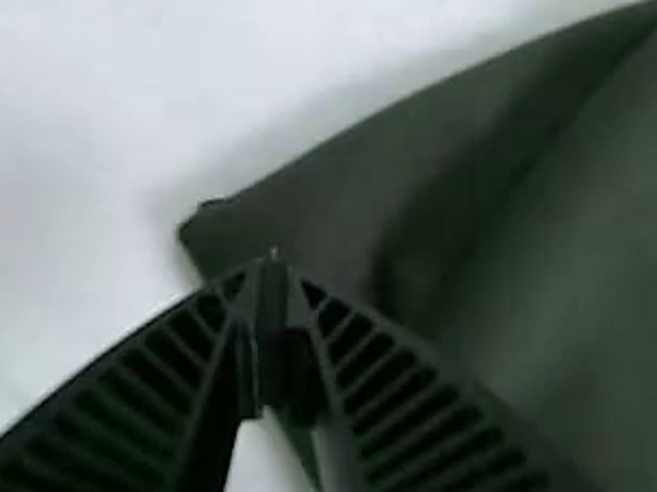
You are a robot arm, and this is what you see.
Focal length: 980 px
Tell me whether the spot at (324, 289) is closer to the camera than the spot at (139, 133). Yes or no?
yes
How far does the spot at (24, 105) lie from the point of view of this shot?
roughly 17.5 centimeters
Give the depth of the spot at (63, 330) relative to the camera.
roughly 18.7 centimeters
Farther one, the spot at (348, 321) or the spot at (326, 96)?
the spot at (326, 96)
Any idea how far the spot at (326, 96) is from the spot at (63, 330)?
roughly 6.7 centimeters
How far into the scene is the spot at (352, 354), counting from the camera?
roughly 11.3 centimeters
